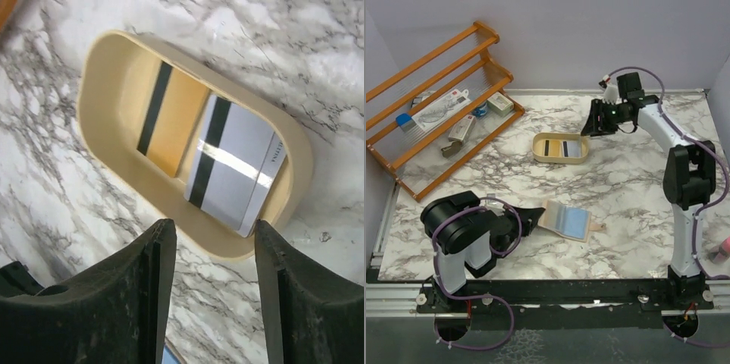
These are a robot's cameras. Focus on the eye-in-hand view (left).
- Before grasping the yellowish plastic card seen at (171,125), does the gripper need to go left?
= yes
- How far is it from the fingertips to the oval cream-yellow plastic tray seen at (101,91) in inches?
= 7.3
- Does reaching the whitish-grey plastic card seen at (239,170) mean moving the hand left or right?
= right
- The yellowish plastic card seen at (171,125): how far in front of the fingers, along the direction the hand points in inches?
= 4.8
